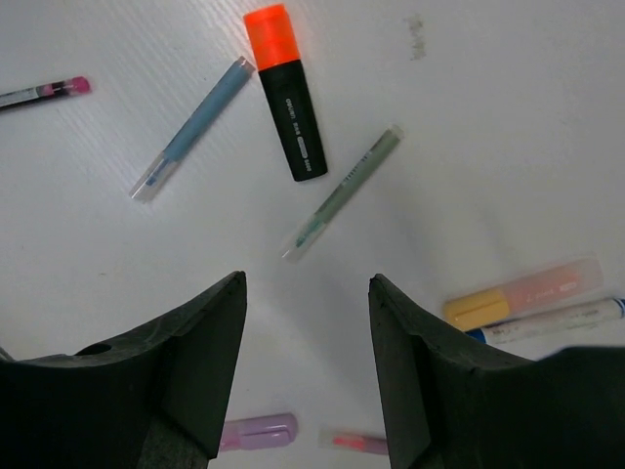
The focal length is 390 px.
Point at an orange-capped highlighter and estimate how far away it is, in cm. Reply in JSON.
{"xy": [268, 24], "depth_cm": 22.5}
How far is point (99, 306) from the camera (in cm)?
29.1
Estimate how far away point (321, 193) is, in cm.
26.9
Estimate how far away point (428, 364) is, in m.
0.068
